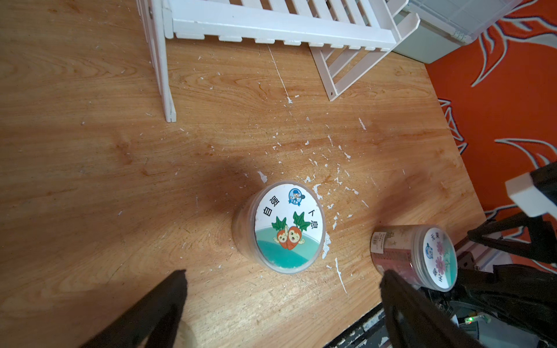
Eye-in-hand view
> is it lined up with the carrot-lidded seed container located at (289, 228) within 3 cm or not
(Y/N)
N.
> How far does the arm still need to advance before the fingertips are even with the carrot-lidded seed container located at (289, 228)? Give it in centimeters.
8.3
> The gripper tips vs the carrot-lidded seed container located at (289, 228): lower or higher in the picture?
Lower.
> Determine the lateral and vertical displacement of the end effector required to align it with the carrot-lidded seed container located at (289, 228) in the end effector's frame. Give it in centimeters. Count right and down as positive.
(0.8, 4.7)
